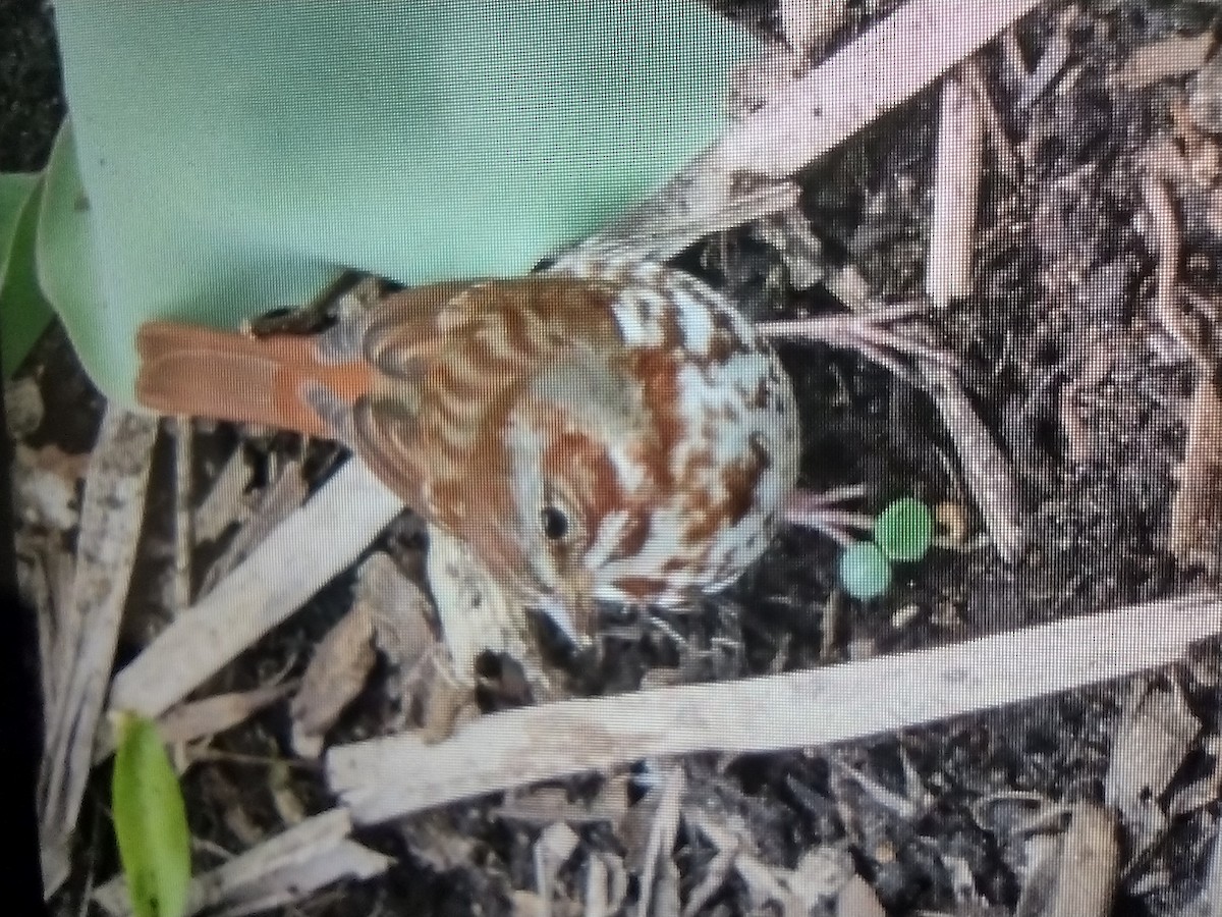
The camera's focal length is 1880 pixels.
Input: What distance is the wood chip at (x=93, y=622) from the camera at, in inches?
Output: 17.1 inches
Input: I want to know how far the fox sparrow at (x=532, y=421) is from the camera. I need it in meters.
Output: 0.382 meters
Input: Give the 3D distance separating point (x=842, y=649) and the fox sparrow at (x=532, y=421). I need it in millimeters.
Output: 79 millimeters
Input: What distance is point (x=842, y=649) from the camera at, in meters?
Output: 0.384 meters
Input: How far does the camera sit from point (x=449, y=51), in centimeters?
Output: 39.1 centimeters
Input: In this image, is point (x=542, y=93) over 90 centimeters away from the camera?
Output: no
